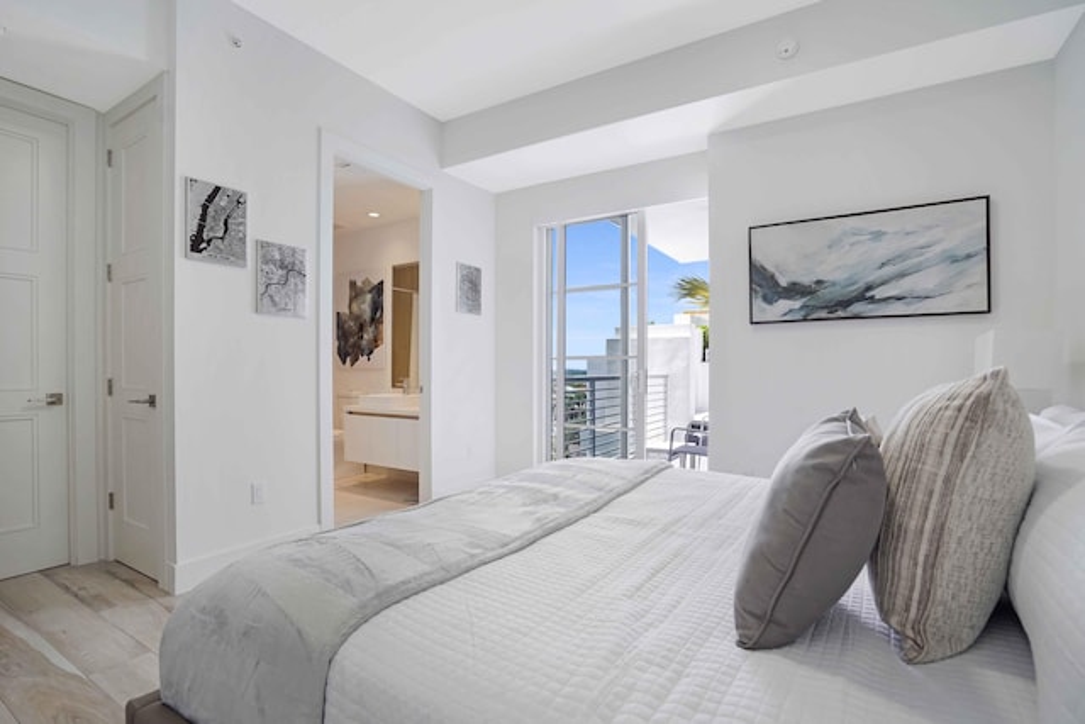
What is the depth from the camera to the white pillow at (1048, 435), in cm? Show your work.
Edges: (1038, 415), (1038, 453)
True size across the line of sight ≈ 8.8 cm
Size in the image = 453 - 415 = 38 px
Focal length ≈ 520 px
Depth = focal length × true size / size in the image = 520 × 8.8 / 38 = 120.4 cm
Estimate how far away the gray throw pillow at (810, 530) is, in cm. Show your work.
Edges: (854, 408), (759, 650)
True size across the line of sight ≈ 41.0 cm
Size in the image = √((854 - 759)² + (650 - 408)²) = 260 px
Depth = focal length × true size / size in the image = 520 × 41.0 / 260 = 82.0 cm
